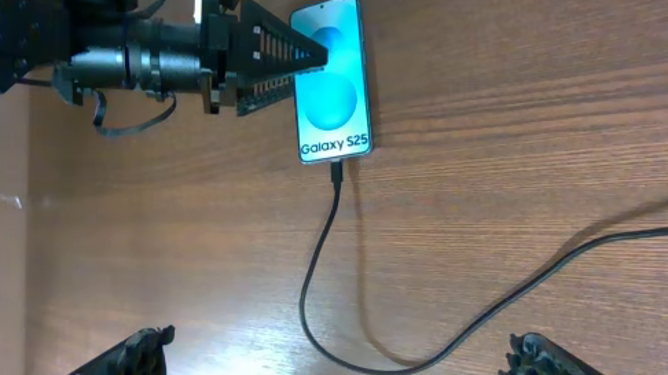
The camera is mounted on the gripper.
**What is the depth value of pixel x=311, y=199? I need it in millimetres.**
About 428 mm.

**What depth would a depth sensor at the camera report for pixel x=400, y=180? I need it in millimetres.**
About 371 mm.

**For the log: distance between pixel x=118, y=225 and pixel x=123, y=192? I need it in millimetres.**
About 48 mm.

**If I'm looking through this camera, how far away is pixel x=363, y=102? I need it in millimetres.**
About 388 mm.

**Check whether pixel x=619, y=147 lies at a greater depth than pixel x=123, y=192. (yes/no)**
No.

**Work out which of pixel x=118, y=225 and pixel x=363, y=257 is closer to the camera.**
Pixel x=363, y=257.

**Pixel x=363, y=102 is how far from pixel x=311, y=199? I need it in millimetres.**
About 105 mm.

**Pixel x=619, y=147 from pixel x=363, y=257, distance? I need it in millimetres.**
About 207 mm.

